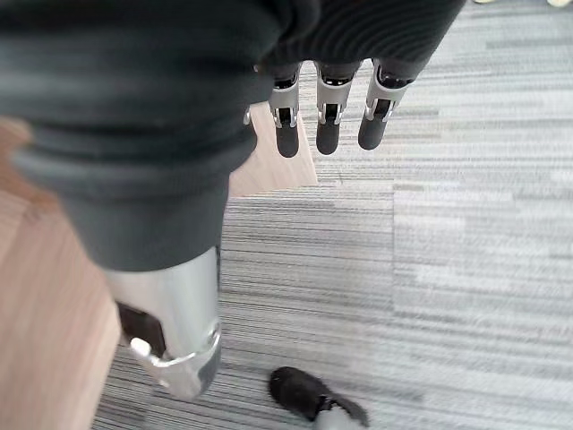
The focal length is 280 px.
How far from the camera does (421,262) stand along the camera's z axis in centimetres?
52.6

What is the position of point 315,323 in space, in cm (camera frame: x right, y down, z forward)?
(7.8, 17.4, 51.6)

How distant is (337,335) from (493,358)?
0.25 meters

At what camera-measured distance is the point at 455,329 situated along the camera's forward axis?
481 millimetres

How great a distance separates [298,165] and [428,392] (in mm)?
447

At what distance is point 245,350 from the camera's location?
20.43 inches

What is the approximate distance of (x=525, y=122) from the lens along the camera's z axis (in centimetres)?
59.2

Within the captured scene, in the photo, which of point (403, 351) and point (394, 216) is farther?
point (394, 216)

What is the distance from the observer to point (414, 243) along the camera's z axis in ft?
1.77

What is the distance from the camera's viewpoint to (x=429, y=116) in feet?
2.07

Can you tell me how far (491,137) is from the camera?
1.943ft

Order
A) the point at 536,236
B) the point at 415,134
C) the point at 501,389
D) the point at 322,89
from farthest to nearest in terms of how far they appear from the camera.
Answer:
the point at 415,134 → the point at 536,236 → the point at 501,389 → the point at 322,89

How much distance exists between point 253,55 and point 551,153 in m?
0.77

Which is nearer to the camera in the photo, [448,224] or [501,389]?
[501,389]

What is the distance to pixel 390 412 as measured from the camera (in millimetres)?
455

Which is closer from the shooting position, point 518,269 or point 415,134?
point 518,269

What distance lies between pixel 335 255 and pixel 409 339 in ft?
0.62

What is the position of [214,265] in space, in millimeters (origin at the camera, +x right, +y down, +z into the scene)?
(-15, 9, 71)

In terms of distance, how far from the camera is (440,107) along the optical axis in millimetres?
635

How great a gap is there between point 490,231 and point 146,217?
64.0 centimetres

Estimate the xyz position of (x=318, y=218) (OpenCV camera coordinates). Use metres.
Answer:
(0.094, -0.022, 0.586)

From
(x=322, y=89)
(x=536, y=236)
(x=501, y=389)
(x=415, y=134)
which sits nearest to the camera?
(x=322, y=89)

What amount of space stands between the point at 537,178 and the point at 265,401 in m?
0.66
